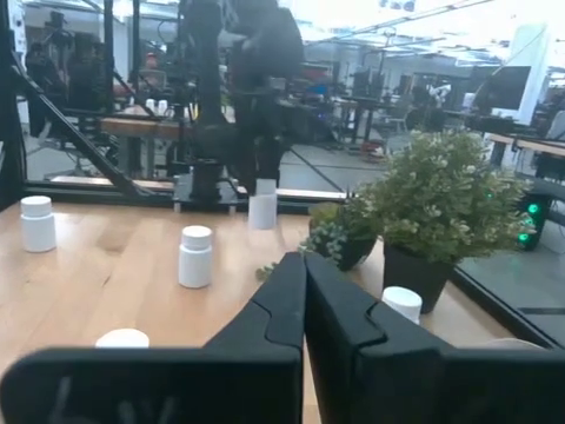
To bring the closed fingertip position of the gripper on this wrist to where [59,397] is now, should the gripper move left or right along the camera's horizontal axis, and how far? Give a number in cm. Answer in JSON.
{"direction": "left", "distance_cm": 2.5}

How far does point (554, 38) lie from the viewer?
3931mm

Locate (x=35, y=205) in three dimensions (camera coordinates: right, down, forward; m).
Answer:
(-0.326, -0.008, 0.486)

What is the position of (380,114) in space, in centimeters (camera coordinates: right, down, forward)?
(119.4, -118.3, 473.3)

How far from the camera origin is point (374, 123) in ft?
15.648

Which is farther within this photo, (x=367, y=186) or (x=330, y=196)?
(x=330, y=196)

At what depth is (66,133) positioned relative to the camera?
0.665 metres

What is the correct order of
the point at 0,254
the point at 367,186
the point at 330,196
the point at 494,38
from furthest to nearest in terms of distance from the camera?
the point at 494,38 → the point at 330,196 → the point at 0,254 → the point at 367,186

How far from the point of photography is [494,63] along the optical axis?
4.513 meters

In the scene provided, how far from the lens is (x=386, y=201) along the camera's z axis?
0.418 metres

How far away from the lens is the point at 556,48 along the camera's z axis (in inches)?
155.76

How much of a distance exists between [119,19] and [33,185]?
1797mm

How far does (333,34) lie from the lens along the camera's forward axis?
176.33 inches

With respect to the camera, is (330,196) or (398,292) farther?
(330,196)

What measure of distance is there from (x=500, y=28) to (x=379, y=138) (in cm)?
174.3

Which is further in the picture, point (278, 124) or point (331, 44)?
point (331, 44)

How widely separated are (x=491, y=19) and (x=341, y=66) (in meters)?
1.709

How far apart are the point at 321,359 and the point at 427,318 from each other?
1.440 feet

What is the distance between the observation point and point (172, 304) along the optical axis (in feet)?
1.417

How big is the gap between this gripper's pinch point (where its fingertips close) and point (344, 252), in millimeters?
434

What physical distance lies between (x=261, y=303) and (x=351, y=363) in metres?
0.020

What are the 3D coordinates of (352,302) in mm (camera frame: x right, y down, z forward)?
(13, 17, 75)

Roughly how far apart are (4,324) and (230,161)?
319 mm

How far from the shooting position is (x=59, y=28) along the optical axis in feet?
8.414

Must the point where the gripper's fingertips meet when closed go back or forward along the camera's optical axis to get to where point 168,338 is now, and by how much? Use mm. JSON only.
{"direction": "forward", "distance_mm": 267}

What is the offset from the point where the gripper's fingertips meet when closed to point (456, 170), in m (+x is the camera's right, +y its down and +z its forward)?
(0.171, -0.061, 0.287)

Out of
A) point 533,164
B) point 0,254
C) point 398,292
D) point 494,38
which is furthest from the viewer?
point 494,38
